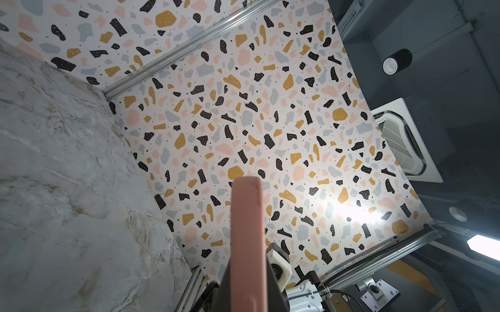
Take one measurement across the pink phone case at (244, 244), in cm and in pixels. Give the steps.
True span ≈ 1.3 cm
Edge pixels: (231, 244), (264, 244)
Apparent span = 264 - 231 = 33 px
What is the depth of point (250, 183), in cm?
7.9
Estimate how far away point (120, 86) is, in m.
0.68
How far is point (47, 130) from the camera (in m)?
0.38
